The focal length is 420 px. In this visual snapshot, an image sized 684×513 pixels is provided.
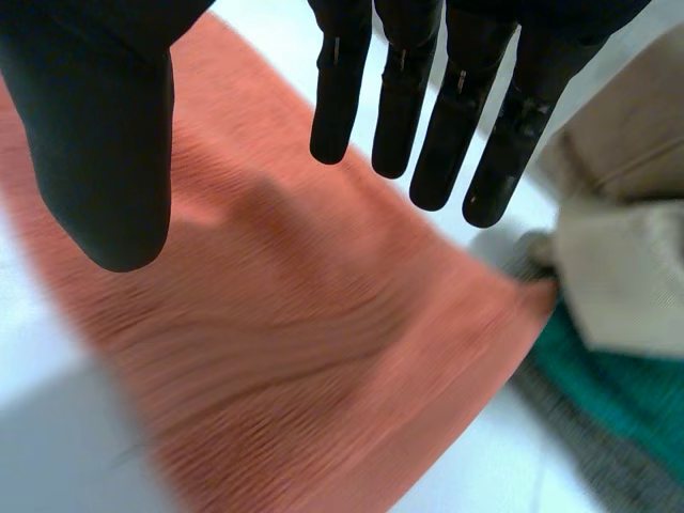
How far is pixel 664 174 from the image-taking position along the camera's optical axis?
16.7 centimetres

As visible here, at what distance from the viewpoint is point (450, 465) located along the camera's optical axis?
18.1 centimetres

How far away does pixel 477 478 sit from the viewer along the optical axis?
0.185 meters

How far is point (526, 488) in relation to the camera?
0.198 metres

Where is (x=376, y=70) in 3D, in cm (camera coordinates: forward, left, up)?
(48.7, -4.5, 21.3)

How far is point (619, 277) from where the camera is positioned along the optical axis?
15.6 cm

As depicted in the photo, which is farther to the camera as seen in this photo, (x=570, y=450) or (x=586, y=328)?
(x=570, y=450)

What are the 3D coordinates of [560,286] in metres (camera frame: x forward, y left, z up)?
(0.207, -0.110, -0.017)

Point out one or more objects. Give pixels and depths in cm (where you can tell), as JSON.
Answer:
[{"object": "teal cloth", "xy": [609, 395], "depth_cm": 18.2}, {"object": "towel", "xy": [299, 353]}]

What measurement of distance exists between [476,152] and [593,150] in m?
0.341

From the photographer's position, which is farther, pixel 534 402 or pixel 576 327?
pixel 534 402

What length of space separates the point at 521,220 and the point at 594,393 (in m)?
0.288

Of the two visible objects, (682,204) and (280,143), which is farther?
(280,143)

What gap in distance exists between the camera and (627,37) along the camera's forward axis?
19.26 inches

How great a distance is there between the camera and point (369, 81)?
1.458 ft

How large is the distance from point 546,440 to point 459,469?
7.5 centimetres

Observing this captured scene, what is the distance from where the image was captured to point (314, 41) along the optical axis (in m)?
0.429

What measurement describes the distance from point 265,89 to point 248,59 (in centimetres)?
3.4
